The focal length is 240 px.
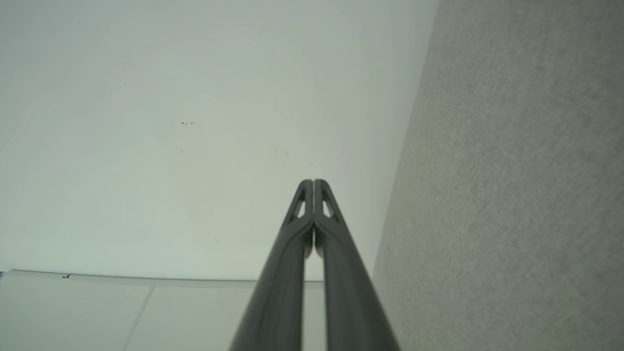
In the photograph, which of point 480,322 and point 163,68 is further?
point 163,68

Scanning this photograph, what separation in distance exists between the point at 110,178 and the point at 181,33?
42.2 cm

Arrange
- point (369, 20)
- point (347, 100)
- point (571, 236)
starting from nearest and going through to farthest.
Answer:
1. point (571, 236)
2. point (369, 20)
3. point (347, 100)

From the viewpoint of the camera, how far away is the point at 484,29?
6.72 inches

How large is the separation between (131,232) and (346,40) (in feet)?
2.566

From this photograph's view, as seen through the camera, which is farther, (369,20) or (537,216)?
(369,20)

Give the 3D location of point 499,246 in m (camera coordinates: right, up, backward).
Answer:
(0.132, -0.051, -0.163)

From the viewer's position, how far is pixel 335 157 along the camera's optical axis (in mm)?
569

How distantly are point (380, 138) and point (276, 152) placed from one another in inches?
9.60

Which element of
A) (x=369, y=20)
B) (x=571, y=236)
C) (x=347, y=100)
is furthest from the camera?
(x=347, y=100)

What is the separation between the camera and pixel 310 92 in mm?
497

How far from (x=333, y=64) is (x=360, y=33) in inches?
2.83

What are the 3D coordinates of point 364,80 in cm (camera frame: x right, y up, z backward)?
(10.8, 18.8, -48.3)

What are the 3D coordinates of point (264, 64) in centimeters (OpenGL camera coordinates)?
(-9.2, 21.6, -47.2)

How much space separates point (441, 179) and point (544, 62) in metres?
0.122

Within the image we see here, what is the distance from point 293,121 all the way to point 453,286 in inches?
16.44

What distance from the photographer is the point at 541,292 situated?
134 mm

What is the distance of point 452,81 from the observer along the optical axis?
212 millimetres

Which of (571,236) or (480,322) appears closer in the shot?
(571,236)

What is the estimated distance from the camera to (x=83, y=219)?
67.4 centimetres

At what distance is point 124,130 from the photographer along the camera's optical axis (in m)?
0.541

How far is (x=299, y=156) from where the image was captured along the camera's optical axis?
1.867 ft

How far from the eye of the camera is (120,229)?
2.274ft
